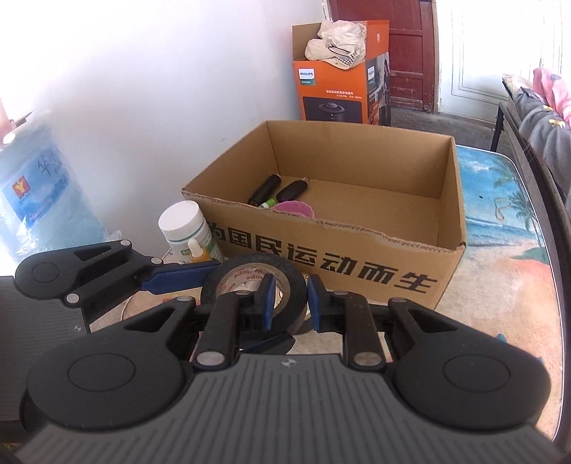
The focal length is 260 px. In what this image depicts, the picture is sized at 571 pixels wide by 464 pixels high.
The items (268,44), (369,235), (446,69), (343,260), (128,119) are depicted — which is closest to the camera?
(369,235)

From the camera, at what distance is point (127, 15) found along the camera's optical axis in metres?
0.582

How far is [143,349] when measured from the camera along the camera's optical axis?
2.16 inches

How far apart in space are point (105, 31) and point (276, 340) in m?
0.983

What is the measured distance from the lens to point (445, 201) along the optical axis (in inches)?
12.51

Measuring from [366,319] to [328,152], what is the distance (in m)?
0.391

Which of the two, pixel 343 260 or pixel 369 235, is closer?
pixel 369 235

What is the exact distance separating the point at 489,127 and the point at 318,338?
2.077m

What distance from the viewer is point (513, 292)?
0.789 ft

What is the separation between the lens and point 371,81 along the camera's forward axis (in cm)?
122.6

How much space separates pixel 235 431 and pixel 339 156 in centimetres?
43.2

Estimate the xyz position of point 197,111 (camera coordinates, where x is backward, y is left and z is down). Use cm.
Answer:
(-100.1, 37.6, -44.2)

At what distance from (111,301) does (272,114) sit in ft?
4.794

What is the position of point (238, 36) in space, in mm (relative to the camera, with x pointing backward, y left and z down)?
(-1040, 239, -861)

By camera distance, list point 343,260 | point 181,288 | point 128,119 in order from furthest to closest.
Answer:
point 128,119 → point 343,260 → point 181,288

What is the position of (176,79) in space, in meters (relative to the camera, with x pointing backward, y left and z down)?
(-0.862, 0.433, -0.535)

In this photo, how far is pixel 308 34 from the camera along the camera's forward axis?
4.156 ft

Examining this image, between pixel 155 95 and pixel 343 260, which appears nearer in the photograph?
pixel 343 260

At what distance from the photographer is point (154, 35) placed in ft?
2.317

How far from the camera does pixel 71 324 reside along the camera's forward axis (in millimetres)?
84

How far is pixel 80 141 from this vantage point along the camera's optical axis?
62.0cm

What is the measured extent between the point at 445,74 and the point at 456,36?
32.4cm
